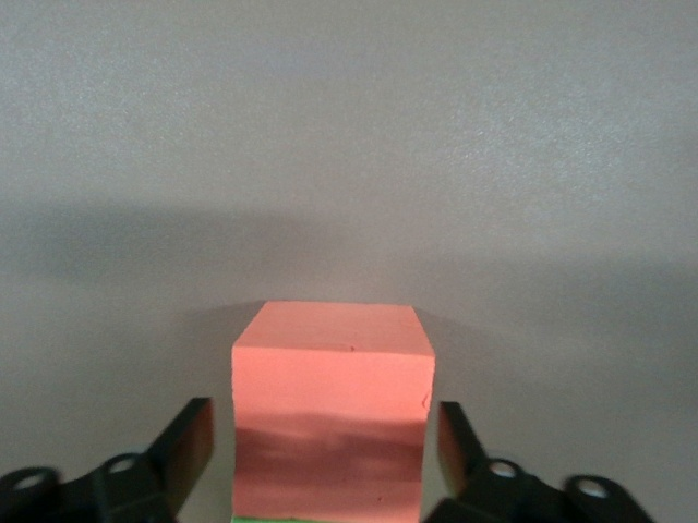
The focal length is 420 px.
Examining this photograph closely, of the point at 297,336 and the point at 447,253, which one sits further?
the point at 447,253

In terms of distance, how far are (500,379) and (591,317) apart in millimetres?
47

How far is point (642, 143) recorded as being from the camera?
168 mm

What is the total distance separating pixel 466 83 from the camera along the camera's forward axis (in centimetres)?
16.4

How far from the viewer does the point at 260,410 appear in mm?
127

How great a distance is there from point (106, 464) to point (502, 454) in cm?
15.8

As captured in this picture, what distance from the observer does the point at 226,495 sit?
197mm

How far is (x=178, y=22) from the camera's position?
16.1cm

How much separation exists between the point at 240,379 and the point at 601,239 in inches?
6.00

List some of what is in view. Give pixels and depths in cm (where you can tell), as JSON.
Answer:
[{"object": "orange block", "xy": [333, 371], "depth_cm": 12.4}, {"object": "green block", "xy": [260, 521]}]

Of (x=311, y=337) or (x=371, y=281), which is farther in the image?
(x=371, y=281)

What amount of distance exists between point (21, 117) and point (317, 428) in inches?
6.63

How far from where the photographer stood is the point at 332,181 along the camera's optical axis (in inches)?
6.75

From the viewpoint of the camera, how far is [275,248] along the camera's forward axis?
0.579ft

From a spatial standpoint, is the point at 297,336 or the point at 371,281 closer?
the point at 297,336

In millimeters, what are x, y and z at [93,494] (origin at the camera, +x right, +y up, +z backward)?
(-63, -56, -102)

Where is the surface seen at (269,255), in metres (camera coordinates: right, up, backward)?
(-0.034, 0.004, -0.177)

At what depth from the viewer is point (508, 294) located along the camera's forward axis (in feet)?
0.59
